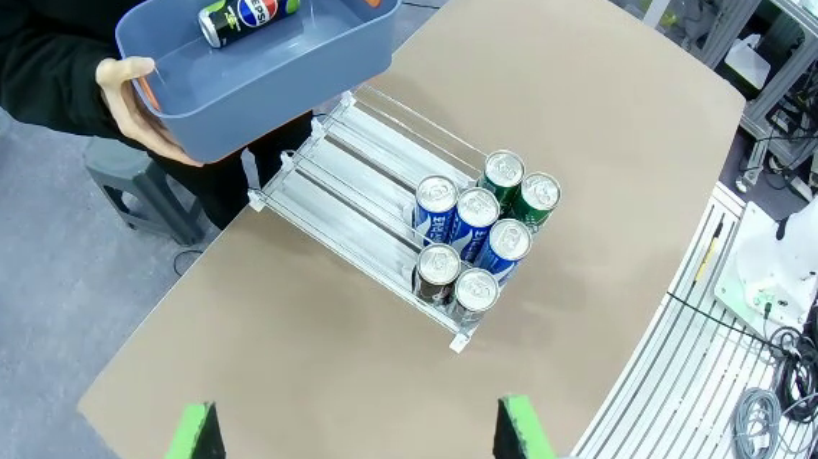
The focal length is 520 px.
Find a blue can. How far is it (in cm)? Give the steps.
Position in the image: (477, 205)
Endpoints: (456, 215), (488, 232)
Span in pixels = sqrt((488 - 456)**2 + (232 - 215)**2) = 36 px
Physical span ~ 4.4 cm
Depth = focal length * physical span / span in pixels = 520 * 4.4 / 36 = 63.6 cm
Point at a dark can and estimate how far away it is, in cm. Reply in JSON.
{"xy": [228, 20], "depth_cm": 53.6}
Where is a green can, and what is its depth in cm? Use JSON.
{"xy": [535, 202], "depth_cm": 60.3}
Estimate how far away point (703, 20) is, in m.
1.98
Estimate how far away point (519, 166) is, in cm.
62.1
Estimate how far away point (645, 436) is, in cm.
74.8
